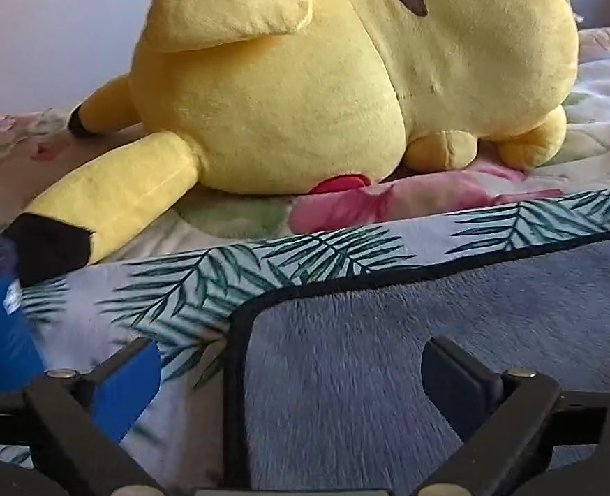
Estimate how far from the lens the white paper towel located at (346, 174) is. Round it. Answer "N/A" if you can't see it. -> N/A
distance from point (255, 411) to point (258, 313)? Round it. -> roughly 6 cm
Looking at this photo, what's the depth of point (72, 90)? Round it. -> roughly 136 cm
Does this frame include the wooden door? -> no
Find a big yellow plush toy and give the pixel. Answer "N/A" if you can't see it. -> (346, 70)
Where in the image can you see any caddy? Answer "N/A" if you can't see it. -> N/A
